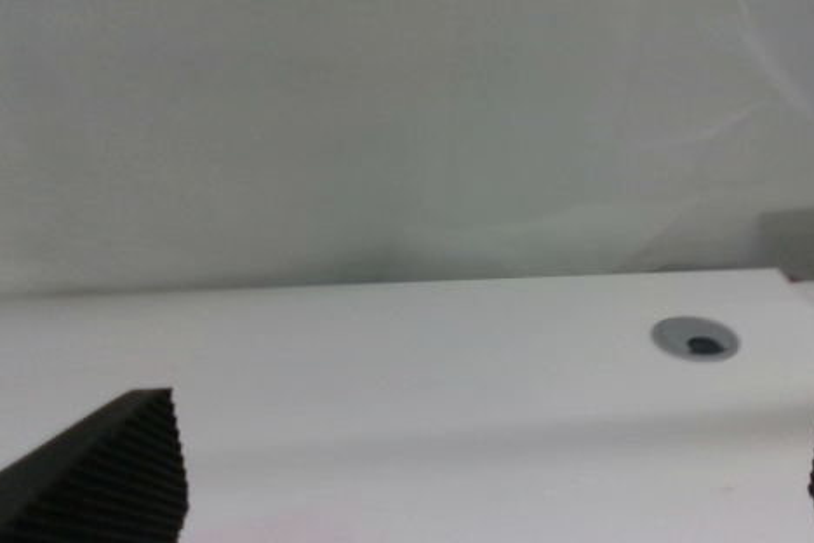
the small round grey grommet @ (700,340) along-axis offset from the gripper tips ... 37 cm
the small round grey grommet @ (700,340) left/right of gripper ... right
